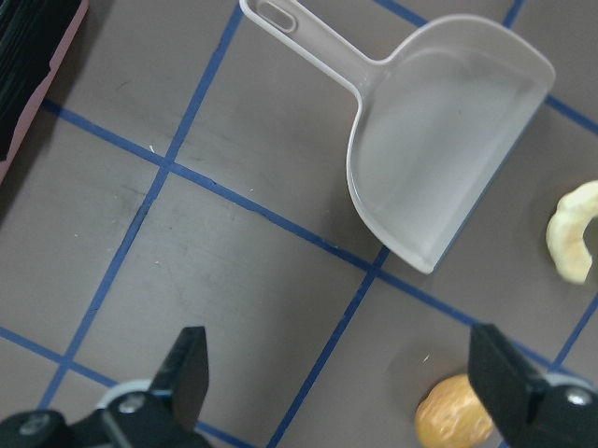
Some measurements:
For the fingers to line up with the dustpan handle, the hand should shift 3.9 cm left.
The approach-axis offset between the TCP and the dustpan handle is 30.3 cm.
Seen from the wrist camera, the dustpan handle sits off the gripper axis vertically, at 17.7 cm up.
